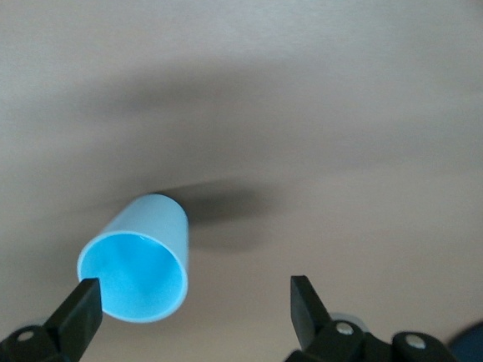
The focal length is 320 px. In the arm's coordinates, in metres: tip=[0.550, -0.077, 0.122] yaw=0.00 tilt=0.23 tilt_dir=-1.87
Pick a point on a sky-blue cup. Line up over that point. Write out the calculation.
Sky-blue cup: pixel (137, 258)
Where the gripper would land: (213, 185)
Error right in the image ≈ -0.065 m
Error up in the image ≈ -0.058 m
Image right, in the arm's axes = (cos(yaw), sin(yaw)) = (cos(0.00), sin(0.00)) = (1.000, 0.000)
Image up, in the arm's axes = (-sin(yaw), cos(yaw)) = (0.000, 1.000)
Move = error right × image right + error up × image up = -0.065 × (1.000, 0.000) + (-0.058) × (0.000, 1.000) = (-0.065, -0.058) m
Target = tip + move = (0.550, -0.077) + (-0.065, -0.058) = (0.485, -0.135) m
Distance to move = √((-0.065)² + (-0.058)²) = 0.087 m
Lined up before moving (within 0.02 m)? 0.087 ≥ 0.02, so no
